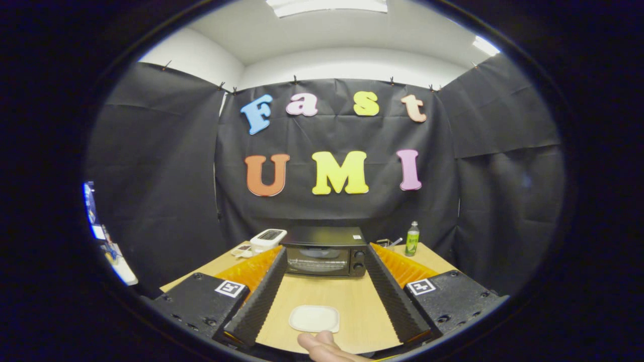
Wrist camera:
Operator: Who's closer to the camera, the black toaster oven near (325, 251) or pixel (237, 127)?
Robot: the black toaster oven near (325, 251)
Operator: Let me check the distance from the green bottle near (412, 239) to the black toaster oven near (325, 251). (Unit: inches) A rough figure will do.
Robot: 17 in
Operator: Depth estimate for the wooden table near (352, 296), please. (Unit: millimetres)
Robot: 436 mm
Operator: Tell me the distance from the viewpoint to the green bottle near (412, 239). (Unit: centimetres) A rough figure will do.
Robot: 67 cm
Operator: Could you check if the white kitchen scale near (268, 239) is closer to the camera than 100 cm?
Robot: yep
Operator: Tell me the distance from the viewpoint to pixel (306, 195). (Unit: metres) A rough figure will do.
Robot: 1.02 m
